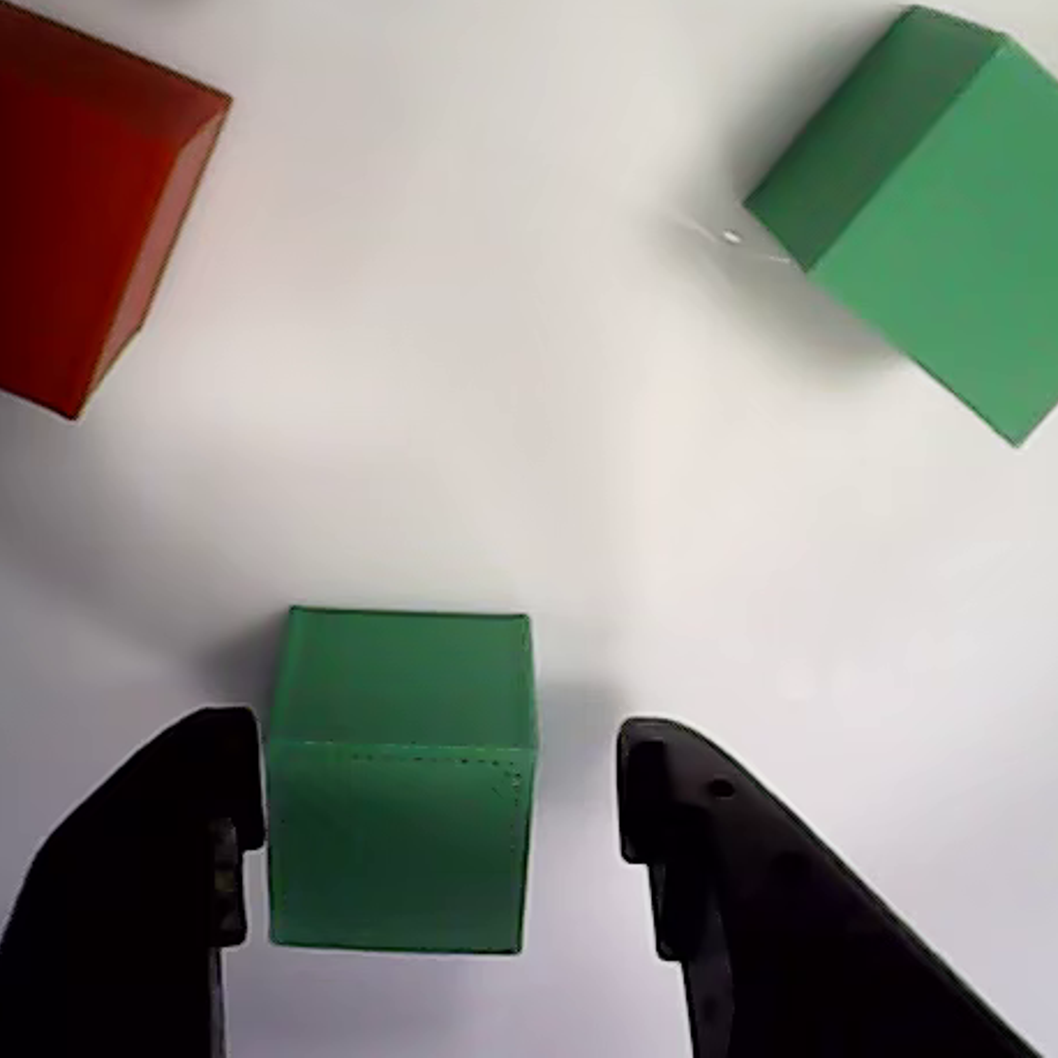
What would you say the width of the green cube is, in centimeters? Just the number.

2.1

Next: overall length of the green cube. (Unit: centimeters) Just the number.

2.9

